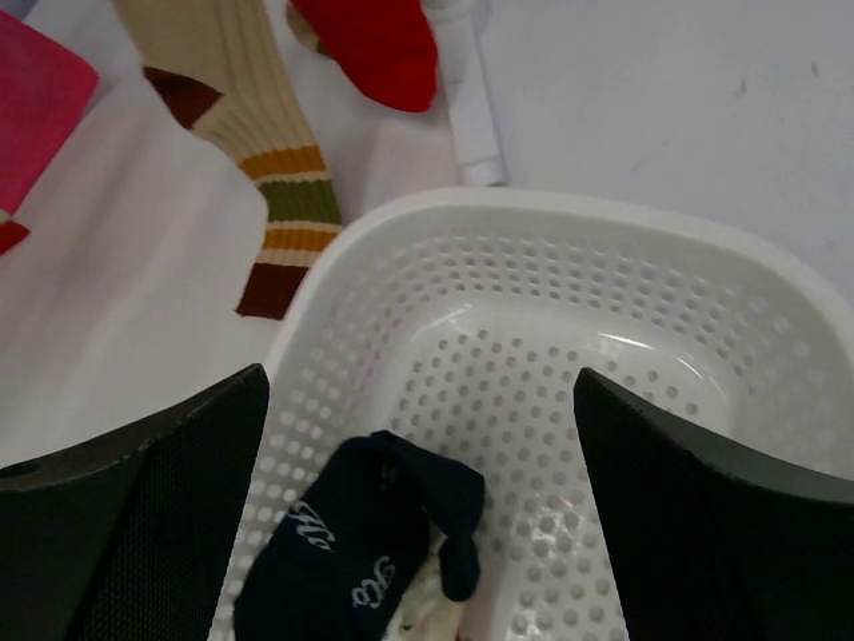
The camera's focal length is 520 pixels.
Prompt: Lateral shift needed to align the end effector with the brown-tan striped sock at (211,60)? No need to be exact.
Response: left: 11 centimetres

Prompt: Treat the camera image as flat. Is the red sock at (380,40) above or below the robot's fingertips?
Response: above

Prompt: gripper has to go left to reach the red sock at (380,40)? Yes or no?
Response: yes

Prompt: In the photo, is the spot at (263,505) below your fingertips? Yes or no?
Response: yes

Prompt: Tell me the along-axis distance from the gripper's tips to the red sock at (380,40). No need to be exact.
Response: 25 centimetres

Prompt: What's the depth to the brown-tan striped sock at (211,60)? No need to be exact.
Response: 28 centimetres

